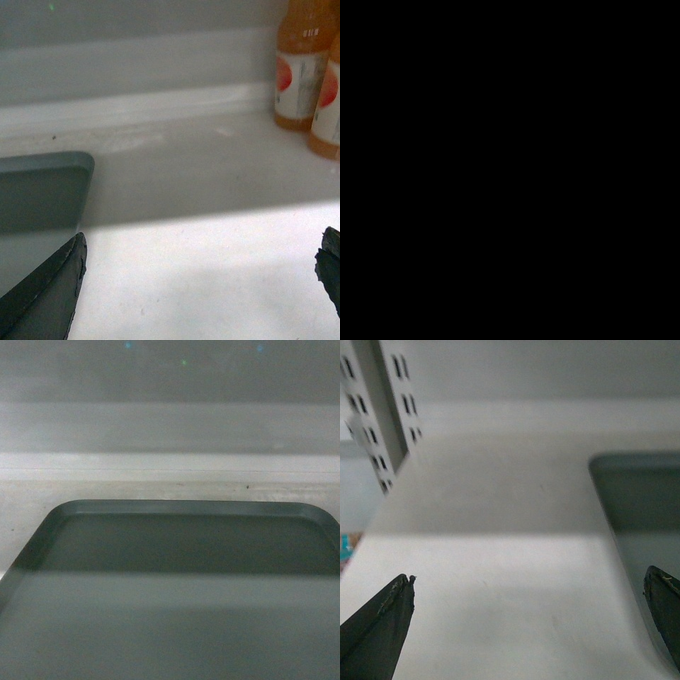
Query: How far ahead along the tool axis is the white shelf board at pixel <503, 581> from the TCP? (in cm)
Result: Something like 9.7 cm.
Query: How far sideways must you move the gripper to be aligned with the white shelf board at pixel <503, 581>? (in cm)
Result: Just about 0.6 cm left.
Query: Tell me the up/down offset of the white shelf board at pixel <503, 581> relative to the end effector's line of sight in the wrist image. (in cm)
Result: Go 9.4 cm down.
